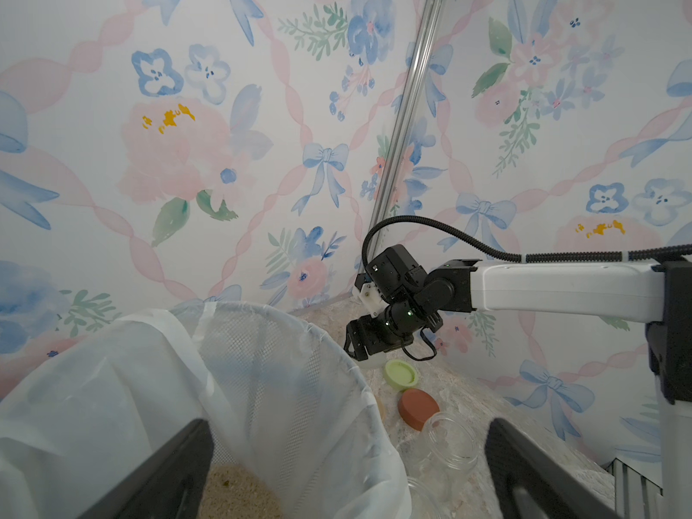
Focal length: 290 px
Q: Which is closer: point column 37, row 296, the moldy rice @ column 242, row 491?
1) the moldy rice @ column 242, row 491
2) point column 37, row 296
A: 1
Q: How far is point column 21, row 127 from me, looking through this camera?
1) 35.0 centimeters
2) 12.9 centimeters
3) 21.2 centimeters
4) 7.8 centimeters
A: 1
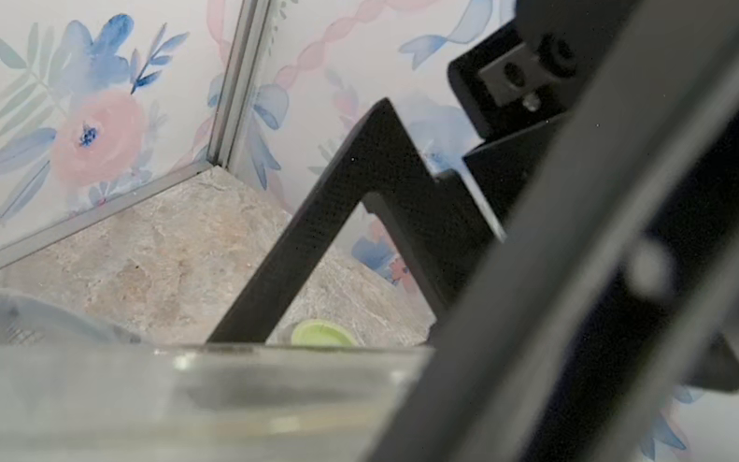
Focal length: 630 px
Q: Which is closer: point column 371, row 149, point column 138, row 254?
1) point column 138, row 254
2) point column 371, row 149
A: 2
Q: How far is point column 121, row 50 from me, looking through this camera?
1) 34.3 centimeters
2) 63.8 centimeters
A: 2
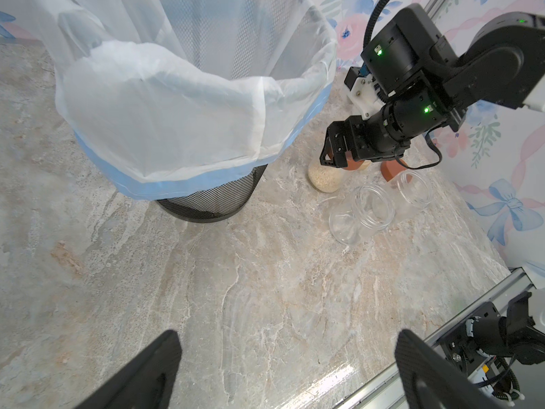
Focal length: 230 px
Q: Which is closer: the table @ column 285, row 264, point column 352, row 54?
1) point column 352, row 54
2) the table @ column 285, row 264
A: 2
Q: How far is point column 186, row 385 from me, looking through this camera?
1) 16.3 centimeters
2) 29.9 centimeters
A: 2
